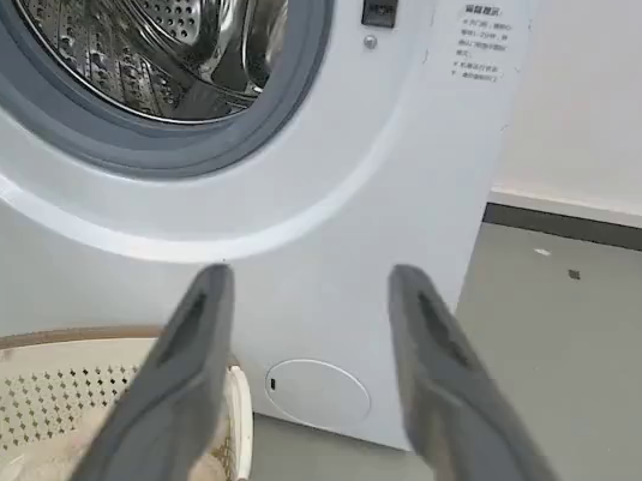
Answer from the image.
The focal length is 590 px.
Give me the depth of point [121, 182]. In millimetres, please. 541 mm.
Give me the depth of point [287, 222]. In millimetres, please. 519 mm.
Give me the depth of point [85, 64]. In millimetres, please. 760 mm.
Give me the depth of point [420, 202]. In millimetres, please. 459 mm.
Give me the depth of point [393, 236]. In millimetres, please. 484 mm.
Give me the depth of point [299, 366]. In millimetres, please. 607 mm.
